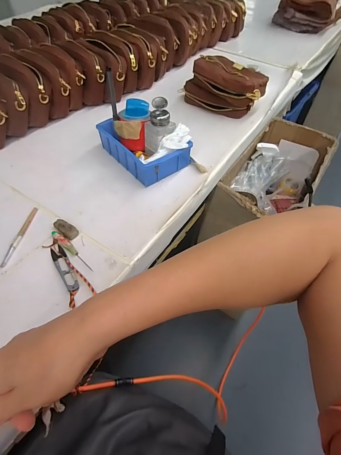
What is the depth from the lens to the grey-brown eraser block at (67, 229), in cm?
47.6
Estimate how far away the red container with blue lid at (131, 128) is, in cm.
59.0
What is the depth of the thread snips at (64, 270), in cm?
42.7
